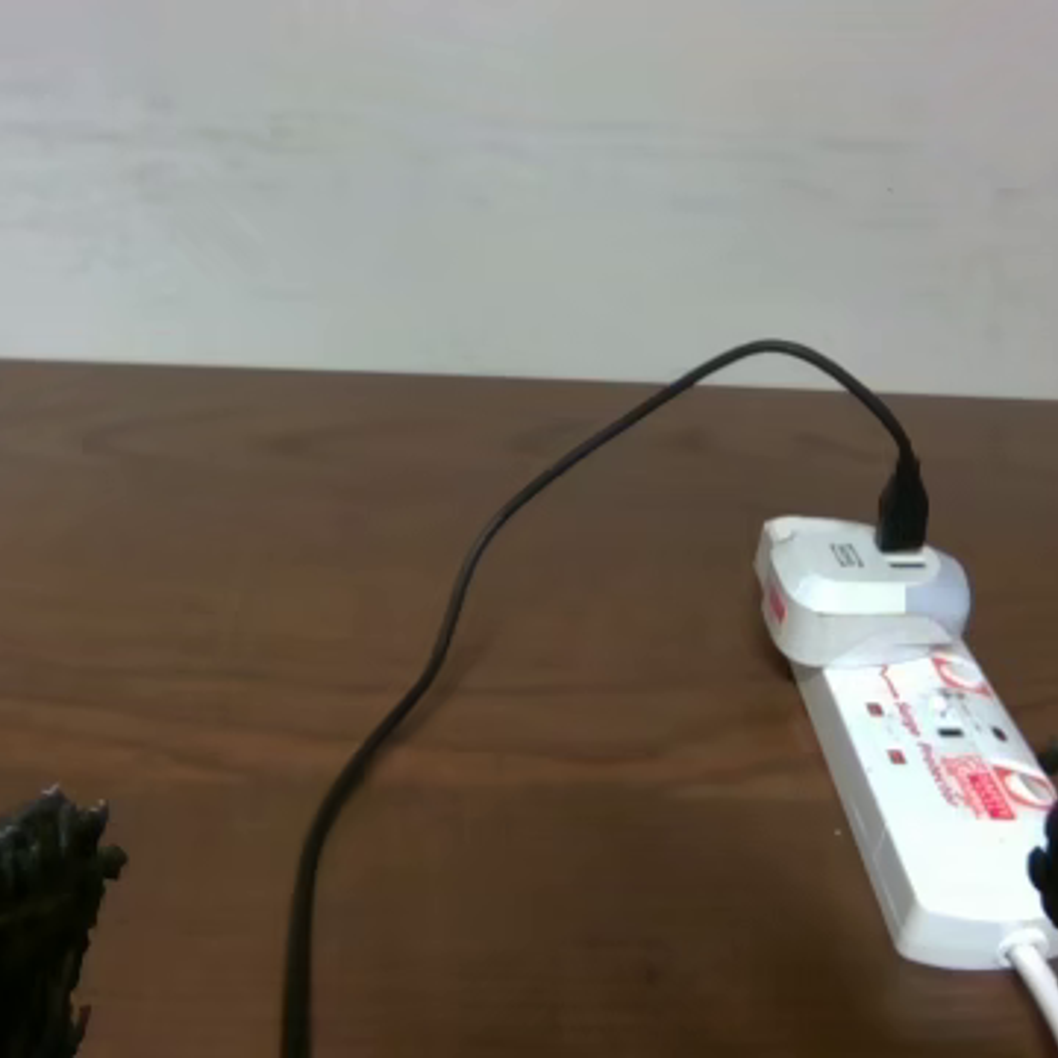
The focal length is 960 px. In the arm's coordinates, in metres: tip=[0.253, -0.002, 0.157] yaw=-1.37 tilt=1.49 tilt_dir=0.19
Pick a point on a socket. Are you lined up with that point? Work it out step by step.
Socket: pixel (924, 768)
Where the gripper would land, going straight down: below the picture
Gap right in the picture ≈ 0.124 m
Gap up in the picture ≈ 0.160 m
Picture right, in the arm's axes = (cos(yaw), sin(yaw)) = (cos(-1.37), sin(-1.37)) = (0.199, -0.980)
Picture up, in the arm's axes = (-sin(yaw), cos(yaw)) = (0.980, 0.199)
Move = gap right * picture right + gap up * picture up = 0.124 * (0.199, -0.980) + 0.160 * (0.980, 0.199) = (0.181, -0.090) m
New position = tip + move = (0.253, -0.002) + (0.181, -0.090) = (0.434, -0.092) m
Length of the move = sqrt(0.181^2 + (-0.090)^2) = 0.202 m
Lined up (within 0.02 m)? 0.202 >= 0.02, so no
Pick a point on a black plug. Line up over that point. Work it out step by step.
Black plug: pixel (900, 530)
Where the gripper would land, going straight down: below the picture
Gap right in the picture ≈ 0.130 m
Gap up in the picture ≈ 0.234 m
Picture right, in the arm's axes = (cos(yaw), sin(yaw)) = (cos(-1.37), sin(-1.37)) = (0.199, -0.980)
Picture up, in the arm's axes = (-sin(yaw), cos(yaw)) = (0.980, 0.199)
Move = gap right * picture right + gap up * picture up = 0.130 * (0.199, -0.980) + 0.234 * (0.980, 0.199) = (0.255, -0.081) m
New position = tip + move = (0.253, -0.002) + (0.255, -0.081) = (0.508, -0.083) m
Length of the move = sqrt(0.255^2 + (-0.081)^2) = 0.268 m
Lined up already (within 0.02 m)? 0.268 >= 0.02, so no
